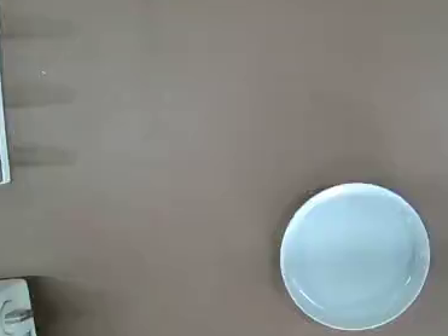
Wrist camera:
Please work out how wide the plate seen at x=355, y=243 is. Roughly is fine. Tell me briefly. 0.18 m wide.
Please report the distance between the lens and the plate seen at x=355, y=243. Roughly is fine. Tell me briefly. That's 0.59 m.
